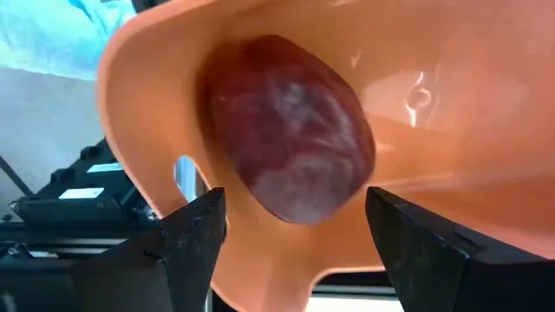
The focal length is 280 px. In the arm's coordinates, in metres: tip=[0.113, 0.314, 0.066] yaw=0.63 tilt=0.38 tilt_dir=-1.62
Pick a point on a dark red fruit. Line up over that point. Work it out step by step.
Dark red fruit: at (290, 139)
Going straight down, the gripper lands at: (306, 170)
Error right in the picture ≈ -0.008 m
Error up in the picture ≈ 0.014 m
Picture right, in the arm's axes = (cos(yaw), sin(yaw)) = (cos(0.63), sin(0.63)) = (0.808, 0.589)
Picture up, in the arm's axes = (-sin(yaw), cos(yaw)) = (-0.589, 0.808)
Move = error right · picture right + error up · picture up = -0.008 · (0.808, 0.589) + 0.014 · (-0.589, 0.808) = (-0.015, 0.007) m
New position = tip + move = (0.113, 0.314) + (-0.015, 0.007) = (0.098, 0.321) m
Distance to move = √((-0.015)² + 0.007²) = 0.017 m
Already lined up (within 0.02 m)? 0.017 < 0.02, so yes
